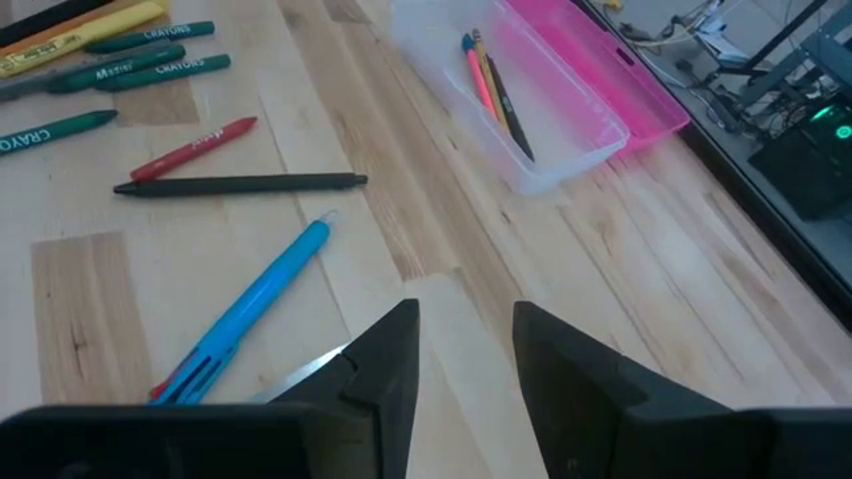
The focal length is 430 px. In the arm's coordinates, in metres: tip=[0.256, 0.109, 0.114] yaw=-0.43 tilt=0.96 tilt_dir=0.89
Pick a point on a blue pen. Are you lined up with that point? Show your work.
Blue pen: at (181, 390)
Where the gripper would land, going straight down: (357, 412)
Error right in the picture ≈ -0.081 m
Error up in the picture ≈ 0.001 m
Picture right, in the arm's axes = (cos(yaw), sin(yaw)) = (cos(-0.43), sin(-0.43)) = (0.909, -0.417)
Picture up, in the arm's axes = (-sin(yaw), cos(yaw)) = (0.417, 0.909)
Move = error right × picture right + error up × picture up = -0.081 × (0.909, -0.417) + 0.001 × (0.417, 0.909) = (-0.073, 0.035) m
Target = tip + move = (0.256, 0.109) + (-0.073, 0.035) = (0.183, 0.144) m
Length of the move = √((-0.073)² + 0.035²) = 0.081 m
Lined up (within 0.02 m)? 0.081 ≥ 0.02, so no
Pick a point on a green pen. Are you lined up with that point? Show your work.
Green pen: at (176, 71)
Where the gripper would land, going straight down: (357, 412)
Error right in the picture ≈ -0.144 m
Error up in the picture ≈ 0.210 m
Picture right, in the arm's axes = (cos(yaw), sin(yaw)) = (cos(-0.43), sin(-0.43)) = (0.909, -0.417)
Picture up, in the arm's axes = (-sin(yaw), cos(yaw)) = (0.417, 0.909)
Move = error right × picture right + error up × picture up = -0.144 × (0.909, -0.417) + 0.210 × (0.417, 0.909) = (-0.043, 0.251) m
Target = tip + move = (0.256, 0.109) + (-0.043, 0.251) = (0.213, 0.360) m
Length of the move = √((-0.043)² + 0.251²) = 0.255 m
Lined up (within 0.02 m)? 0.255 ≥ 0.02, so no
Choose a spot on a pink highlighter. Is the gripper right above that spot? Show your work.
Pink highlighter: at (469, 48)
Where the gripper would land, going straight down: (357, 412)
Error right in the picture ≈ 0.079 m
Error up in the picture ≈ 0.339 m
Picture right, in the arm's axes = (cos(yaw), sin(yaw)) = (cos(-0.43), sin(-0.43)) = (0.909, -0.417)
Picture up, in the arm's axes = (-sin(yaw), cos(yaw)) = (0.417, 0.909)
Move = error right × picture right + error up × picture up = 0.079 × (0.909, -0.417) + 0.339 × (0.417, 0.909) = (0.213, 0.275) m
Target = tip + move = (0.256, 0.109) + (0.213, 0.275) = (0.469, 0.384) m
Length of the move = √(0.213² + 0.275²) = 0.348 m
Lined up (within 0.02 m)? 0.348 ≥ 0.02, so no
